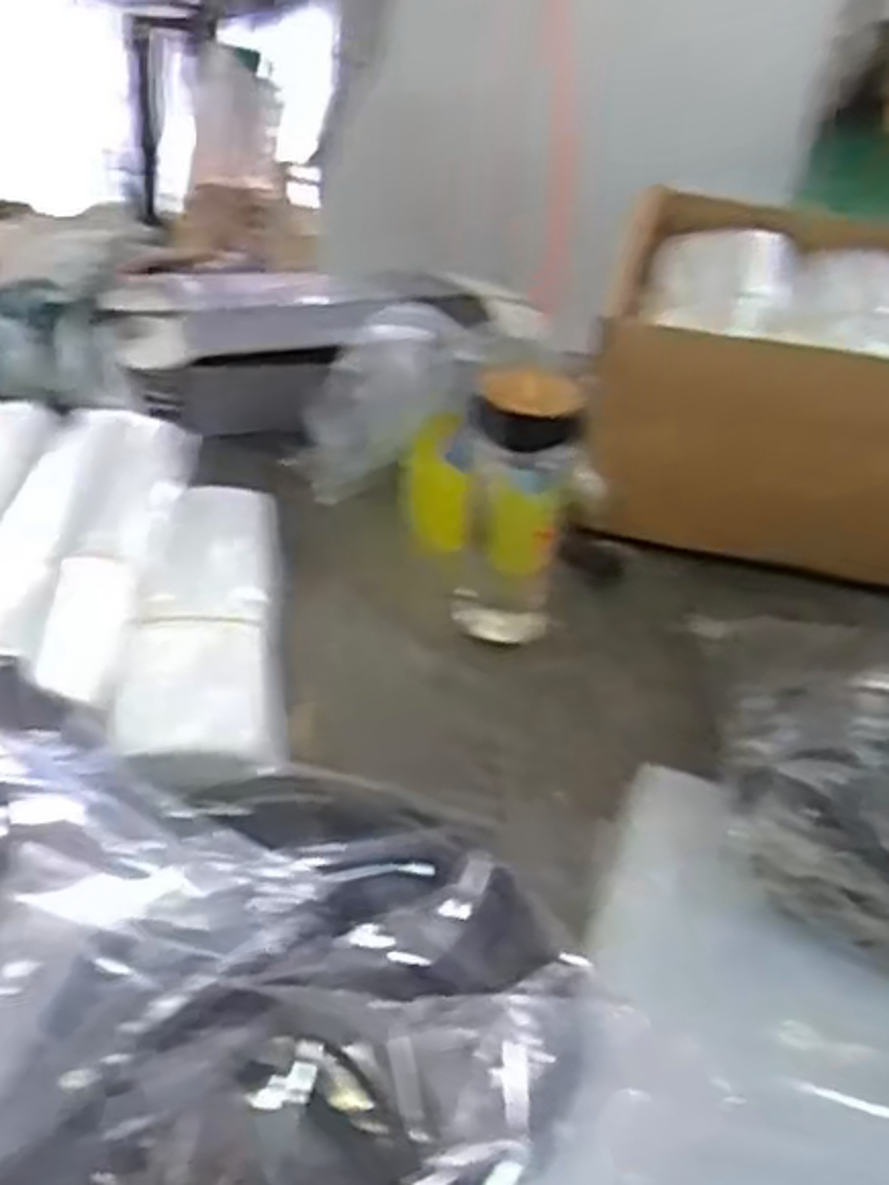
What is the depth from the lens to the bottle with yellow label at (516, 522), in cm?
81.1
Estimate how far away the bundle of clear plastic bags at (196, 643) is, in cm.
81.0
